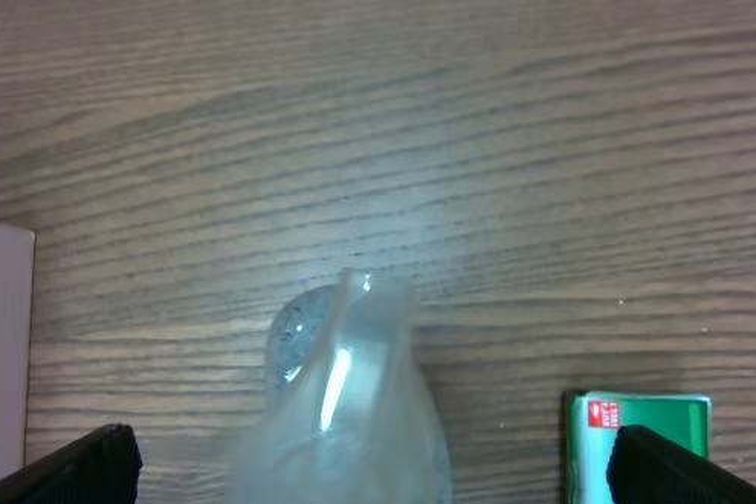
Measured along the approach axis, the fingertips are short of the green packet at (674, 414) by 0.093 metres.
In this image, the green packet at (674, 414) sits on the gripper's right.
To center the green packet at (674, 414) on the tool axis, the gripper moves 0.129 metres to the right and 0.069 metres down.
